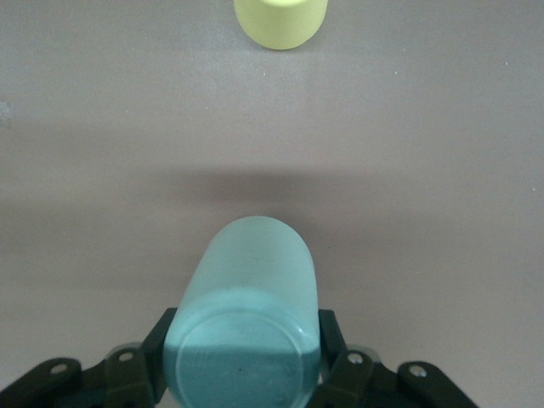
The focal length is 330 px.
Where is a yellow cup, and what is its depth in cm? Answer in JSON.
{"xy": [278, 25], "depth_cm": 22.6}
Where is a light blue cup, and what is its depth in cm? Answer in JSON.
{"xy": [242, 342], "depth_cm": 10.8}
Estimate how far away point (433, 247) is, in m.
0.32
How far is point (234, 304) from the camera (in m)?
0.11
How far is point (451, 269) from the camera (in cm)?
32.6
